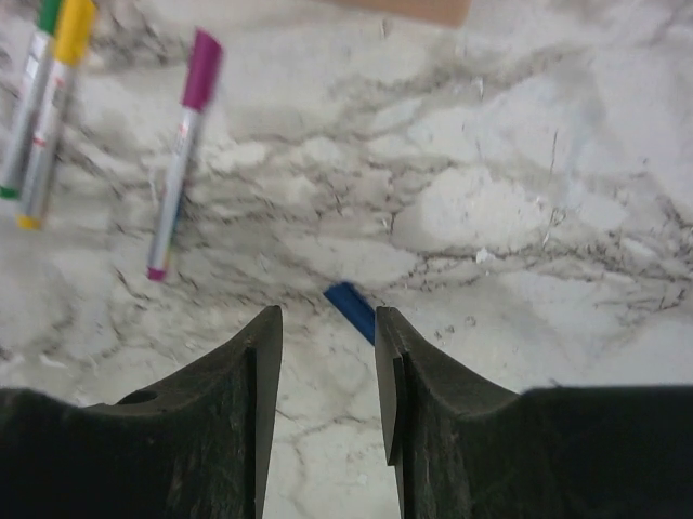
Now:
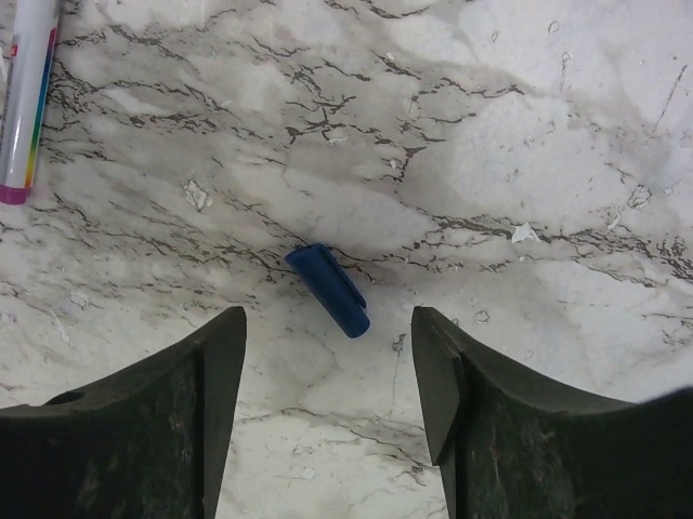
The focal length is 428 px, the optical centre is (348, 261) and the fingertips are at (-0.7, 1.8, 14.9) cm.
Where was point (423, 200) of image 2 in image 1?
[409, 243]
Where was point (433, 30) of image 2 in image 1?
[393, 141]
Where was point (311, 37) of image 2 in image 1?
[323, 157]
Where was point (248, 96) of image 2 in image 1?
[291, 196]
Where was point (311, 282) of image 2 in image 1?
[343, 310]
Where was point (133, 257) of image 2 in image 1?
[225, 309]
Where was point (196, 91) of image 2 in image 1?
[260, 198]
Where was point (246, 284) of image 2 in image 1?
[299, 319]
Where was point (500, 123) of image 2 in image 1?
[447, 186]
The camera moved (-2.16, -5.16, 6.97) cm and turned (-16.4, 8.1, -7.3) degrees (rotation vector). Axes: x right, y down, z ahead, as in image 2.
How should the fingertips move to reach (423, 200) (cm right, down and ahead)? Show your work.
In image 1: (409, 243)
Lens distortion: small
Corrected for the turn = (409, 243) rotated by (16.4, -8.1, 7.3) degrees = (359, 121)
Disparity in y = 121 - 200 = -79 px
Pixels from centre = 121 - 261 = -140 px
Depth = (focal length * move down - pixels from centre * move ahead) / disparity = (428 * (-5.16) - (-140) * 6.97) / (-79) = (-2208.48 - (-975.8)) / (-79) = -1232.68 / (-79) = 15.6 cm
Right of the camera = (x - centre x) * depth / focal length = (423 - 348) * 15.6 / 428 = 2.7 cm
Down from the camera = (y - centre y) * depth / focal length = (200 - 261) * 15.6 / 428 = -2.2 cm
Offset = (right, down, depth) - fingertips = (2.7, -2.2, 15.6) - (-0.7, 1.8, 14.9) = (3.4, -4.0, 0.7) cm
If I closed now, would that point be between the fingertips? no
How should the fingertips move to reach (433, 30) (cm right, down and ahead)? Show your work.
In image 1: (393, 141)
Lens distortion: small
Corrected for the turn = (393, 141) rotated by (16.4, -8.1, 7.3) degrees = (359, -1)
Disparity in x = 359 - 433 = -74 px
Pixels from centre = 359 - 348 = 11 px
Depth = (focal length * move right - pixels from centre * move ahead) / disparity = (428 * (-2.16) - 11 * 6.97) / (-74) = (-924.48 - 76.67) / (-74) = -1001.15 / (-74) = 13.5 cm
Right of the camera = (x - centre x) * depth / focal length = (433 - 348) * 13.5 / 428 = 2.7 cm
Down from the camera = (y - centre y) * depth / focal length = (30 - 261) * 13.5 / 428 = -7.3 cm
Offset = (right, down, depth) - fingertips = (2.7, -7.3, 13.5) - (-0.7, 1.8, 14.9) = (3.4, -9.1, -1.4) cm
If I closed now, would that point be between the fingertips? no
